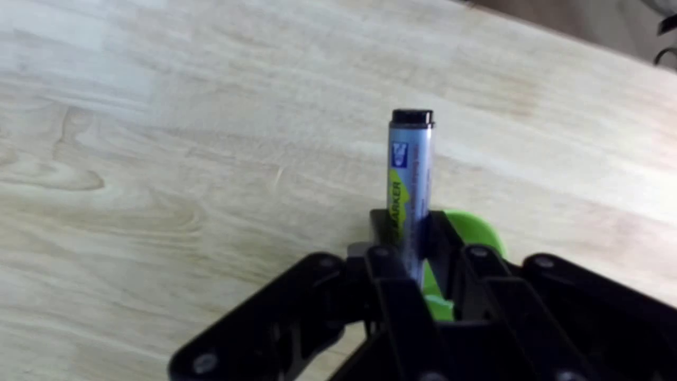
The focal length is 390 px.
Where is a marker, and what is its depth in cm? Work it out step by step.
Pixel: (410, 131)
Endpoints: (387, 196), (429, 198)
Size in pixels = √((429 − 387)² + (198 − 196)²) = 42 px
Actual size ≈ 1.7 cm
Depth = focal length × actual size ÷ size in pixels = 390 × 1.7 ÷ 42 = 15.8 cm
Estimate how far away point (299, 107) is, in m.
0.356
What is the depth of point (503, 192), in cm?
37.1
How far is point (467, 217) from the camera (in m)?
0.273
